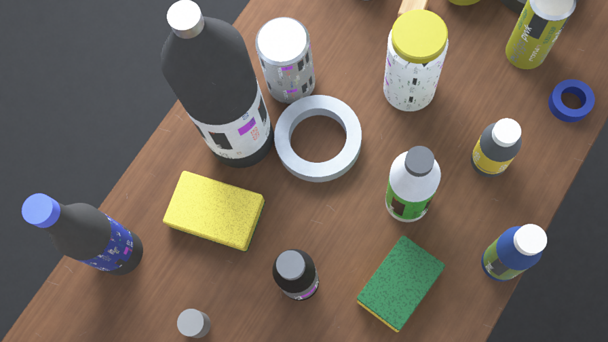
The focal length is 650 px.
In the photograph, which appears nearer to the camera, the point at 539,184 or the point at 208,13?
the point at 539,184

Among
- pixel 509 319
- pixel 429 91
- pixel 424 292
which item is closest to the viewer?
pixel 424 292

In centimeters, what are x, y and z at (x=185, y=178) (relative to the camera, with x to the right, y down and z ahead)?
(-15.2, 1.0, 82.7)

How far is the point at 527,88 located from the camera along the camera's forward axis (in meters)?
0.862

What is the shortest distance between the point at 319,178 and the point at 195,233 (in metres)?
0.172

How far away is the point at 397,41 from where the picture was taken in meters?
0.729

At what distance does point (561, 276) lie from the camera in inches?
56.15

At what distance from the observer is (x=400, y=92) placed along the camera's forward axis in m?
0.812

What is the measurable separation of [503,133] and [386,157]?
165 mm

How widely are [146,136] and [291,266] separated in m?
1.011

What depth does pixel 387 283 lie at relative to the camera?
763mm

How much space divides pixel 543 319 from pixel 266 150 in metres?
0.869

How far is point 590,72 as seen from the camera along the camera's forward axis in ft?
2.829

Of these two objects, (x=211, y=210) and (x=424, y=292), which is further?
(x=211, y=210)

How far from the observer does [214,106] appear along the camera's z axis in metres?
0.663

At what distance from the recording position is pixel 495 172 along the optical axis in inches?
31.76

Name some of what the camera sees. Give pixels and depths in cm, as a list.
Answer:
- jar (414,59): 72.4 cm
- sponge (400,283): 76.2 cm
- bottle (296,274): 67.8 cm
- can (286,59): 76.5 cm

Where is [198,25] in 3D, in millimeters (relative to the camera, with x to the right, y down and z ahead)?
(-94, -130, 577)
